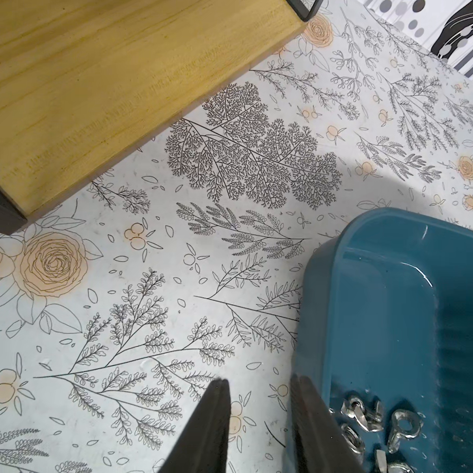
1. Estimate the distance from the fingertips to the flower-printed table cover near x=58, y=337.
13.8 centimetres
